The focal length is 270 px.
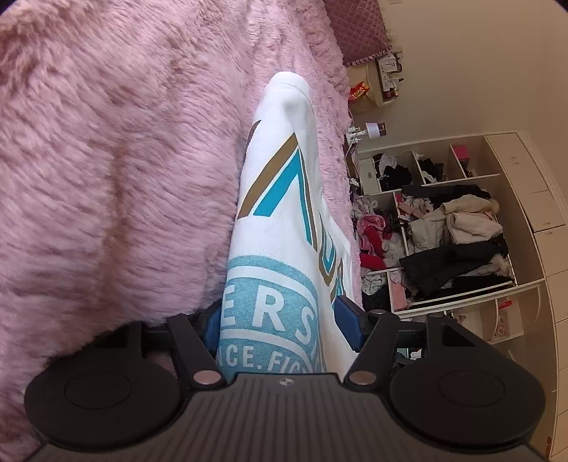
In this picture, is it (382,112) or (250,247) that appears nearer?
(250,247)

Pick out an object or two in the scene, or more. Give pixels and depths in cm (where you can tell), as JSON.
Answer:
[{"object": "pink fur blanket", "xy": [106, 149]}, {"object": "white shirt", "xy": [281, 220], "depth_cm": 12.5}]

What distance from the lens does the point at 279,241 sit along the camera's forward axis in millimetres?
119

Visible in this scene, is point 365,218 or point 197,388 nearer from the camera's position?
point 197,388

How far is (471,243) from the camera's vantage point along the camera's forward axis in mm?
1838

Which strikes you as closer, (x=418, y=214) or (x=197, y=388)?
(x=197, y=388)

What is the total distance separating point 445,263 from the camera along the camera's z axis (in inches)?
72.44

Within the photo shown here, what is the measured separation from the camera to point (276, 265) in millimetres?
113

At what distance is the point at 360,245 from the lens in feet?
7.329

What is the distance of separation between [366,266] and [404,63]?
1758 mm

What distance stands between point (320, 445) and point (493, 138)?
3.343m

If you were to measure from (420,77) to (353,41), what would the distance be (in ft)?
2.784

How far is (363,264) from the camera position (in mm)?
2117

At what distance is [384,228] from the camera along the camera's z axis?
231.3 cm

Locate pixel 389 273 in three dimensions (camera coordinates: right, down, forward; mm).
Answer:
(864, 306, 2079)

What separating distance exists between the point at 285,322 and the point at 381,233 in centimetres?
236.3

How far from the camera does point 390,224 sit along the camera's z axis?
235.1 cm

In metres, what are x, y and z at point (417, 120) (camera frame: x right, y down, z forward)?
(1.313, -1.148, 2.221)
